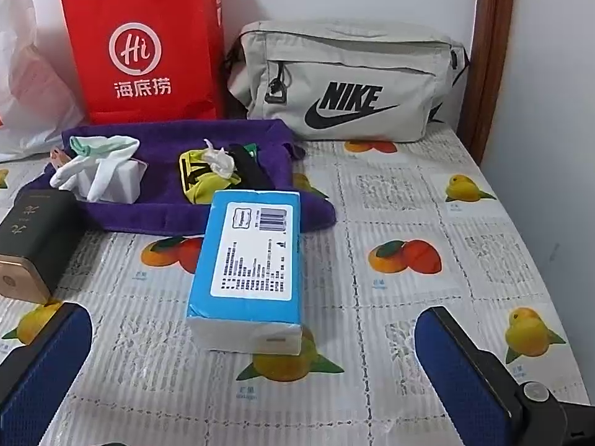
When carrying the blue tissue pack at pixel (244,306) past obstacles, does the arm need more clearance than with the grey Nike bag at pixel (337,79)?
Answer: no
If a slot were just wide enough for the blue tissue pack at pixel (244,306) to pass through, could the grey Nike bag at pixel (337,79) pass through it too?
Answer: no
